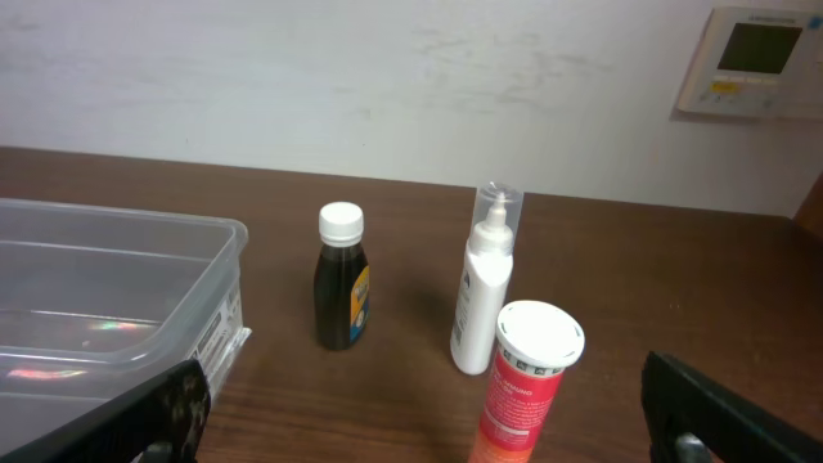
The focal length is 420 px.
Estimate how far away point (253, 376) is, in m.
0.297
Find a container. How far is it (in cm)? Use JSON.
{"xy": [121, 277], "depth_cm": 31.2}
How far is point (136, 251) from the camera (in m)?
0.301
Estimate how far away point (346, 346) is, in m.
0.324
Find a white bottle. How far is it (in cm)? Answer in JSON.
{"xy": [490, 261], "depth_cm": 27.0}
